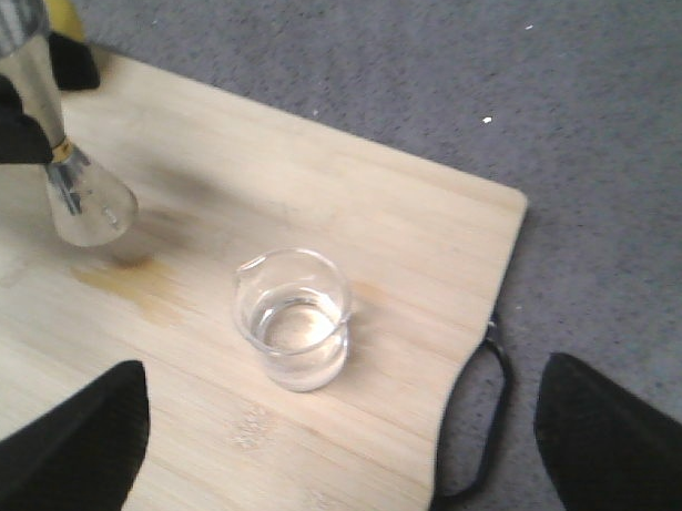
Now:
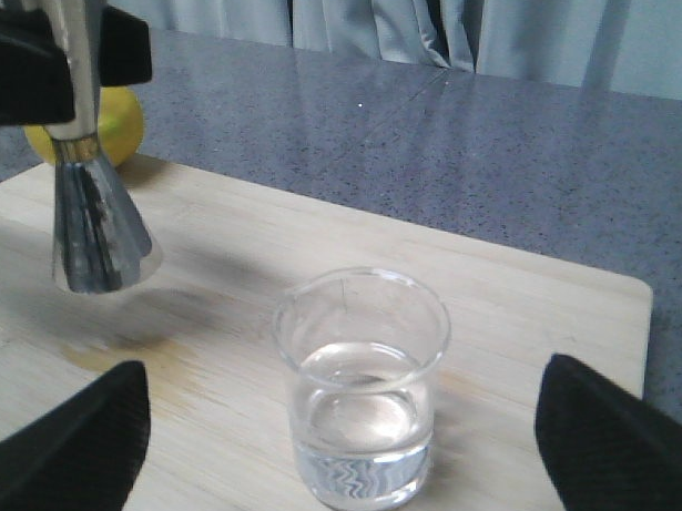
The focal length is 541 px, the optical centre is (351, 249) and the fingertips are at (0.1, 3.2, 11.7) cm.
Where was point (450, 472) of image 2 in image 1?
[359, 359]
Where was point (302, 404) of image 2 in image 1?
[256, 329]
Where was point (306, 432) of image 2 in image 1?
[261, 346]
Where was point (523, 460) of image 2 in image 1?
[407, 348]
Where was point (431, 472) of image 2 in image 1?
[347, 359]
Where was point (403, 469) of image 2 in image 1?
[328, 360]
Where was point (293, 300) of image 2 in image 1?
[243, 274]
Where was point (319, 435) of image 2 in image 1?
[271, 347]
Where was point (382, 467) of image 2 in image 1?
[313, 360]
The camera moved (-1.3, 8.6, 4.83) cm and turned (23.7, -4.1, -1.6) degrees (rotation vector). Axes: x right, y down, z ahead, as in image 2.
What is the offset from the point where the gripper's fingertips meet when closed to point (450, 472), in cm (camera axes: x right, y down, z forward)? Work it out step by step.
Same point in image 1: (359, 359)
Lens distortion: small
Without the rotation = (359, 359) rotated by (-23.7, 4.1, 1.6) degrees = (397, 633)
Shift in y = 633 - 472 = 161 px
Pixels from centre = 633 - 249 = 384 px
Depth = (focal length * move down - pixels from centre * move ahead) / shift = (541 * 8.6 - 384 * 4.83) / 161 = (4652.6 - 1854.72) / 161 = 2797.88 / 161 = 17.4 cm
Right of the camera = (x - centre x) * depth / focal length = (450 - 351) * 17.4 / 541 = 3.2 cm
Down from the camera = (y - centre y) * depth / focal length = (472 - 249) * 17.4 / 541 = 7.2 cm
Offset = (right, down, depth) - fingertips = (3.2, 7.2, 17.4) - (0.1, 3.2, 11.7) = (3.1, 4.0, 5.7) cm
Between the fingers? no
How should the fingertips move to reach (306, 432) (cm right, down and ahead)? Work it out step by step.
Same point in image 1: (261, 346)
Lens distortion: small
Without the rotation = (261, 346) rotated by (-23.7, 4.1, 1.6) degrees = (282, 607)
Shift in y = 607 - 432 = 175 px
Pixels from centre = 607 - 249 = 358 px
Depth = (focal length * move down - pixels from centre * move ahead) / shift = (541 * 8.6 - 358 * 4.83) / 175 = (4652.6 - 1729.14) / 175 = 2923.46 / 175 = 16.7 cm
Right of the camera = (x - centre x) * depth / focal length = (306 - 351) * 16.7 / 541 = -1.4 cm
Down from the camera = (y - centre y) * depth / focal length = (432 - 249) * 16.7 / 541 = 5.6 cm
Offset = (right, down, depth) - fingertips = (-1.4, 5.6, 16.7) - (0.1, 3.2, 11.7) = (-1.5, 2.4, 5.0) cm
Between the fingers? no
